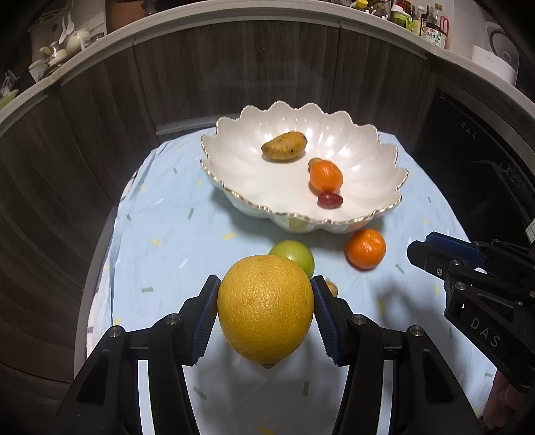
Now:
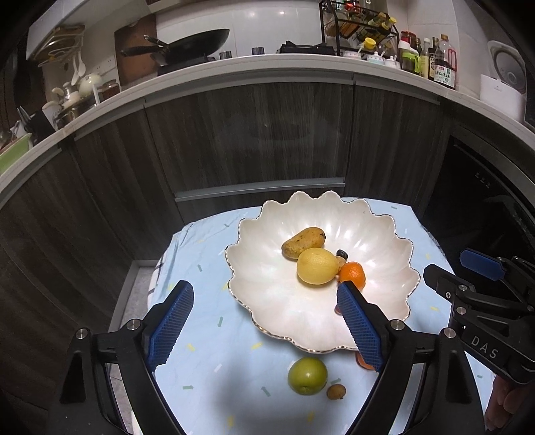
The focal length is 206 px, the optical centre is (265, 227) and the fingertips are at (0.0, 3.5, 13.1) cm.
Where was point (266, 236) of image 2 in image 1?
[245, 137]
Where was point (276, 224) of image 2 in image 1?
[255, 128]
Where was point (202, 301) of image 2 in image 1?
[174, 197]
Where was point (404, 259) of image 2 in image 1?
[388, 162]
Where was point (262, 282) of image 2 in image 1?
[240, 174]
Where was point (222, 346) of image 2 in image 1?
[190, 238]
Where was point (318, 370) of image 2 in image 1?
[302, 253]
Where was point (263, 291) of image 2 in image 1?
[241, 182]
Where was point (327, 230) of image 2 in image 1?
[308, 135]
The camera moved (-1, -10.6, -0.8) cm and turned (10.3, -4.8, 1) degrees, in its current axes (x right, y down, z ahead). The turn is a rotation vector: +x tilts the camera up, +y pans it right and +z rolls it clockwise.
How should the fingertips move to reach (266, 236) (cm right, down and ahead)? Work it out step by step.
In image 1: (245, 137)
Lens distortion: too large to triangulate
Depth ≈ 35.0 cm
Right of the camera = (x - centre x) * depth / focal length = (266 - 265) * 35.0 / 206 = 0.2 cm
Down from the camera = (y - centre y) * depth / focal length = (236 - 227) * 35.0 / 206 = 1.5 cm
Offset = (right, down, depth) - fingertips = (0.2, 1.5, 35.0) - (0.0, 3.5, 13.1) = (0.2, -2.0, 21.9) cm
Would the fingertips close on that exact spot? no
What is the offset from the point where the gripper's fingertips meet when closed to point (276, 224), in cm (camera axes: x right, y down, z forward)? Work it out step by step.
In image 1: (255, 128)
Lens distortion: too large to triangulate
Depth ≈ 36.1 cm
Right of the camera = (x - centre x) * depth / focal length = (276 - 265) * 36.1 / 206 = 1.9 cm
Down from the camera = (y - centre y) * depth / focal length = (224 - 227) * 36.1 / 206 = -0.5 cm
Offset = (right, down, depth) - fingertips = (1.9, -0.5, 36.1) - (0.0, 3.5, 13.1) = (1.9, -4.0, 23.0) cm
Would the fingertips close on that exact spot? no
